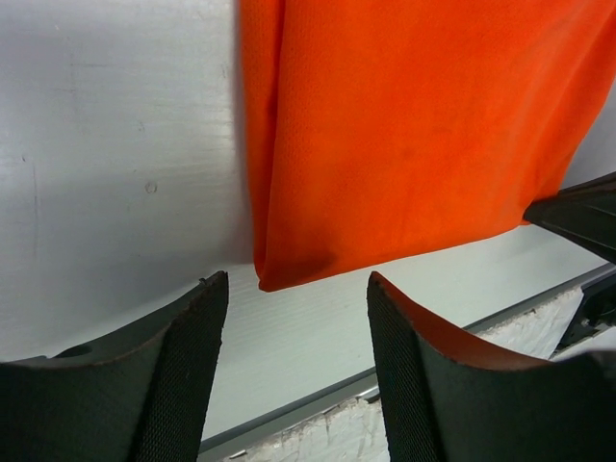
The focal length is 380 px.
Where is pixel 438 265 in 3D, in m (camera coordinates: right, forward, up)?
(0.080, 0.241, -0.020)

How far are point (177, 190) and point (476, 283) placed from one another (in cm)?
23.0

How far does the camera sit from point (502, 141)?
202mm

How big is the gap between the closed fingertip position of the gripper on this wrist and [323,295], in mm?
51

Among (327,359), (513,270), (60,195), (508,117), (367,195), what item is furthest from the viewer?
(513,270)

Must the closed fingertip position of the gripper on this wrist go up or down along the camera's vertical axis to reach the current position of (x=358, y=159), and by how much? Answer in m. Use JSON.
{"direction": "up", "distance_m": 0.056}

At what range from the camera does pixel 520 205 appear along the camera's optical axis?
0.25m

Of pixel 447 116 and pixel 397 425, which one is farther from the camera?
pixel 447 116

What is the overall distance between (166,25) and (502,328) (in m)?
0.33

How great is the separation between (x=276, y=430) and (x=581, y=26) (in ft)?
0.92

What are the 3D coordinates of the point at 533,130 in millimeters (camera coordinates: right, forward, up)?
(127, 215, 60)

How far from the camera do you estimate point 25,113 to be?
4.02 inches

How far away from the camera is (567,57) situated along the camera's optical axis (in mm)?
201

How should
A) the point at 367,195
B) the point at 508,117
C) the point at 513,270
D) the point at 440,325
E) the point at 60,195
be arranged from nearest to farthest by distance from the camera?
the point at 440,325 → the point at 60,195 → the point at 367,195 → the point at 508,117 → the point at 513,270

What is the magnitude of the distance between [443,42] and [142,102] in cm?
11.7

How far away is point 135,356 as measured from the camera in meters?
0.07

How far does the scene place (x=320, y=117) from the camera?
13.8 cm

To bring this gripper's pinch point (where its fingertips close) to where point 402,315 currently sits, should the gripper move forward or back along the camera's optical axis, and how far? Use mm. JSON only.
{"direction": "back", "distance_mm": 49}

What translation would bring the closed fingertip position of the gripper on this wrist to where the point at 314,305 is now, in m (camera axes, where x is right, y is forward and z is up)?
(0.008, 0.049, -0.013)

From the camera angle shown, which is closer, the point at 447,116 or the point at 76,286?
the point at 76,286

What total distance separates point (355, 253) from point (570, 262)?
28.5 cm

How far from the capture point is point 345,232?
17.3 cm

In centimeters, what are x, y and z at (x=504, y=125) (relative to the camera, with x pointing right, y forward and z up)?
(10.0, 19.6, 5.7)

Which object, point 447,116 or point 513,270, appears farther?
point 513,270

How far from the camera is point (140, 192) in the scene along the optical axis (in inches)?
5.00

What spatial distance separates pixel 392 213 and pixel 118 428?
147 millimetres

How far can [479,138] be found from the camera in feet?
0.63
